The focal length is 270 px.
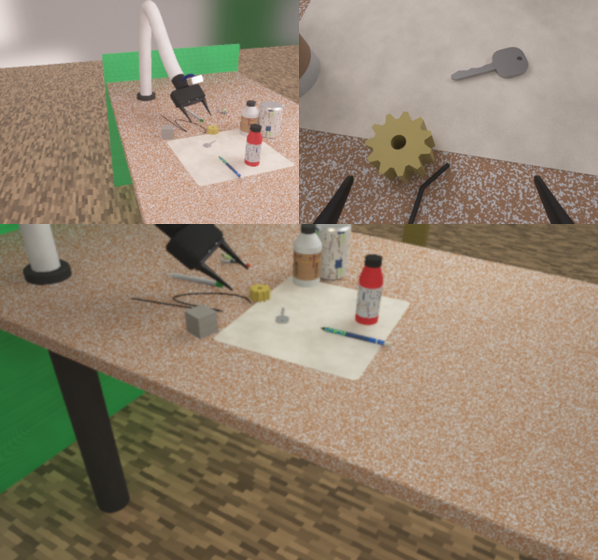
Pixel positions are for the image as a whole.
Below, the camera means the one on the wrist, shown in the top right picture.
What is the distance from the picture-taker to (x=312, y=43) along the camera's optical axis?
22.6 cm

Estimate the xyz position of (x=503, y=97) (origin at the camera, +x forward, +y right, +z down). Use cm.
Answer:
(19.3, 3.9, -1.1)

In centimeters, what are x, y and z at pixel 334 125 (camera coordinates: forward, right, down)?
(19.1, -8.2, 1.0)

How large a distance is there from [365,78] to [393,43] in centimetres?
3.8

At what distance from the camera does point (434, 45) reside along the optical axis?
217 millimetres

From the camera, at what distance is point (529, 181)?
167mm

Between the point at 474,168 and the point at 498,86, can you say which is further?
the point at 498,86

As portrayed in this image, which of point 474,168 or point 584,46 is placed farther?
point 584,46

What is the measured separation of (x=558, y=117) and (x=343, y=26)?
19.1 cm

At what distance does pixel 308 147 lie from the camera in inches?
7.29

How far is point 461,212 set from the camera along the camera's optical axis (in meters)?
0.161

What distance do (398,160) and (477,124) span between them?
2.39 inches

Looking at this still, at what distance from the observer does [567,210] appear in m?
0.158

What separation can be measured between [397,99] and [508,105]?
0.264 feet

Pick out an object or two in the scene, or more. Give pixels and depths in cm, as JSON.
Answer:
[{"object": "gear", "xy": [397, 140], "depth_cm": 16.9}, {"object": "key", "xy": [499, 65], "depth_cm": 20.0}]

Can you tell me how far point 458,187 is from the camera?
0.168m

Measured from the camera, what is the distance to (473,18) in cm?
22.7
